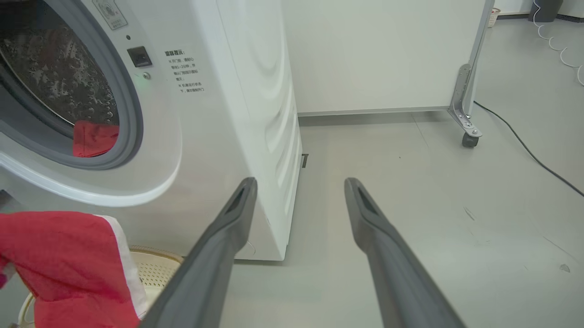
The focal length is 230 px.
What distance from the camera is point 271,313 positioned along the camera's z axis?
430 mm

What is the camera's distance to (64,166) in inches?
15.16

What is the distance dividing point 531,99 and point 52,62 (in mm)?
1576

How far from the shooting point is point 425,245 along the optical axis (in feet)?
1.629

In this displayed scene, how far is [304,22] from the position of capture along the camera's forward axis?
2.280 ft

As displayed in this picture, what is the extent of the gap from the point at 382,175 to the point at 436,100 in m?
0.384

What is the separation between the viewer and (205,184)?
13.46 inches

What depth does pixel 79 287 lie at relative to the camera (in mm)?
278

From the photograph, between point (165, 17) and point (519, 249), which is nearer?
point (165, 17)

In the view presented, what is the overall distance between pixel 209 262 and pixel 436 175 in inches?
29.23

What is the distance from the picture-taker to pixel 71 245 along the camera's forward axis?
27.4cm

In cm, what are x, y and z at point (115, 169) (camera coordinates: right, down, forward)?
(-30.1, 1.2, 37.3)

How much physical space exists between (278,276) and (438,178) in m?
0.525

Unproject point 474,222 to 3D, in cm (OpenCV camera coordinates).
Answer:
(43.4, 14.3, 52.0)

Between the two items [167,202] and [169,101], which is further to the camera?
[167,202]

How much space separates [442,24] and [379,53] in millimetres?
189

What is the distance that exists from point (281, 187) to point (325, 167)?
29.6 centimetres

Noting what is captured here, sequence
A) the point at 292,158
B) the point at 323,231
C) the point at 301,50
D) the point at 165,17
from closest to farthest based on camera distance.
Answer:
1. the point at 165,17
2. the point at 323,231
3. the point at 292,158
4. the point at 301,50

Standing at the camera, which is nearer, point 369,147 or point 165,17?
point 165,17

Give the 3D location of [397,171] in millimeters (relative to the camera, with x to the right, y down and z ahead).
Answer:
(325, 27, 690)

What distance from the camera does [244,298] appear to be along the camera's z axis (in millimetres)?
458

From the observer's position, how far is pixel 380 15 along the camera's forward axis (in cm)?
65.5

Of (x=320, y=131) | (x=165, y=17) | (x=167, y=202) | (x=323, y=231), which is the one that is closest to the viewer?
(x=165, y=17)
